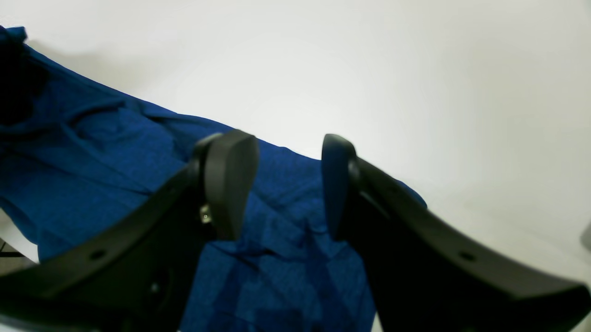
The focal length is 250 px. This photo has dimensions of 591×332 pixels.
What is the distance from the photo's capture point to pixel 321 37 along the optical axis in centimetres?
26.8

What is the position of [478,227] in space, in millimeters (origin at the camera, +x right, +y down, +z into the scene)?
(160, 53, 220)

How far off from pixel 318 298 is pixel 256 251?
0.064 metres

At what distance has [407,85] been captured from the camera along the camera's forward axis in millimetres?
254

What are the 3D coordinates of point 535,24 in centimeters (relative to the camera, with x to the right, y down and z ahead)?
(26.1, -15.4, 27.0)

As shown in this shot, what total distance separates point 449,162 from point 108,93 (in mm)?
342

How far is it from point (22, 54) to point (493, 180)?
494 millimetres

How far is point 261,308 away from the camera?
0.684ft

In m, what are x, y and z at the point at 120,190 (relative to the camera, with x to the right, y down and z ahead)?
(-0.163, 0.023, 0.235)

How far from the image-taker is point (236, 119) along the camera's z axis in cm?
24.6

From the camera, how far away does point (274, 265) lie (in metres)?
0.215

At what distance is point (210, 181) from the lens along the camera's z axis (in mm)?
82

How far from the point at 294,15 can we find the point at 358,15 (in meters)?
0.070

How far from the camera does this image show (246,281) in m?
0.213

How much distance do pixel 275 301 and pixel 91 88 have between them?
10.94 inches

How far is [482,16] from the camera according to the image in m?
0.273

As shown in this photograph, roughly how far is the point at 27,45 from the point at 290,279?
381 millimetres

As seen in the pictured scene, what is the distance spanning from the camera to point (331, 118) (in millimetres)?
246
